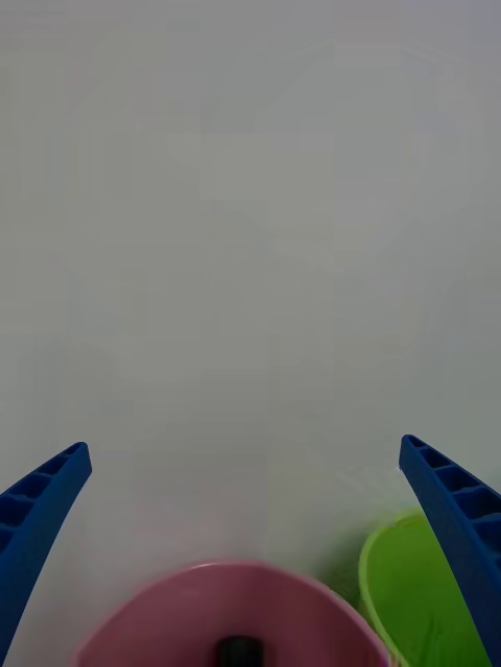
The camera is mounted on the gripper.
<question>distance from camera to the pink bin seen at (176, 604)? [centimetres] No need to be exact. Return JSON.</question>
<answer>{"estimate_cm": 25}</answer>
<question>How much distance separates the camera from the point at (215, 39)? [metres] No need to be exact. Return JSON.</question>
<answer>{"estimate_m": 0.25}</answer>
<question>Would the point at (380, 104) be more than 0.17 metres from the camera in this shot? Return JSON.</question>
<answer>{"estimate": true}</answer>
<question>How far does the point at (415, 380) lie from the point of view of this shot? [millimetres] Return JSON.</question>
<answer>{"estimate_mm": 290}</answer>
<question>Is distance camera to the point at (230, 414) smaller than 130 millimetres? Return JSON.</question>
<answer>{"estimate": false}</answer>
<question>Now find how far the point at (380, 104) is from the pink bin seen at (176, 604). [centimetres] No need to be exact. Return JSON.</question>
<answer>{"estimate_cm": 34}</answer>
